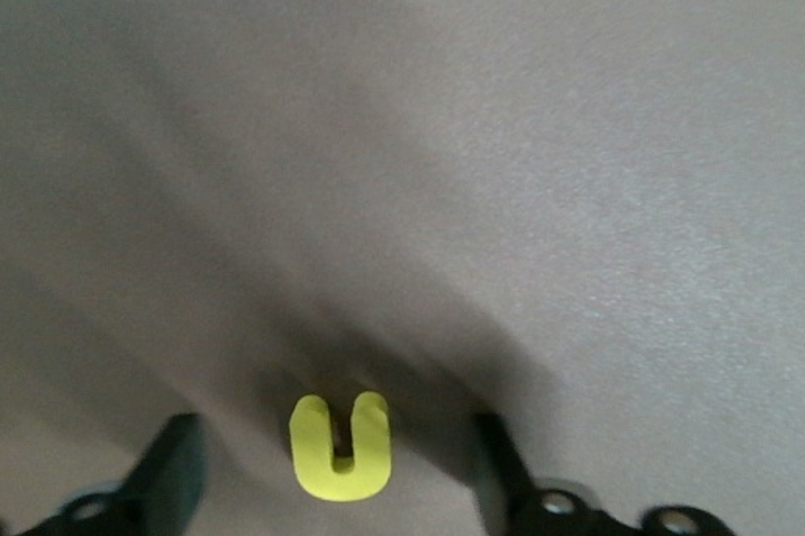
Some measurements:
What depth does the camera see the yellow letter located at x=341, y=483 at? Use a full sentence. The scene depth at the yellow letter located at x=341, y=483 is 14.5 cm.
You're looking through the wrist camera. How would you move to aim straight at the yellow letter located at x=341, y=483? Use a full sentence. The in-plane displacement between the gripper axis and the yellow letter located at x=341, y=483 amounts to 0.2 cm right and 0.3 cm down.
